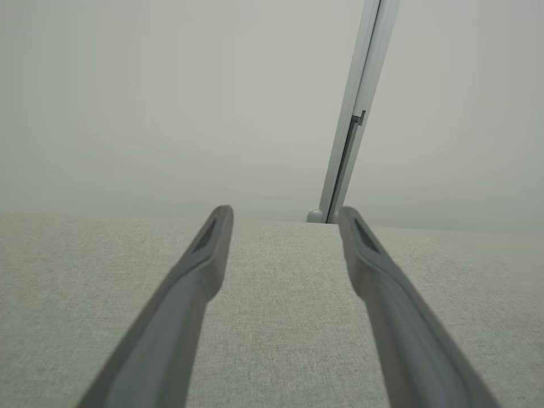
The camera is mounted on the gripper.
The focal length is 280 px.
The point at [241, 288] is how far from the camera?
0.272 m
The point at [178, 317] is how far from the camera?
0.067 m
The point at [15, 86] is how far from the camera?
0.553 m
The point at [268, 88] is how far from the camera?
0.578 m
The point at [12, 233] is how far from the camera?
0.332 m
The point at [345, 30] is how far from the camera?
0.530 m
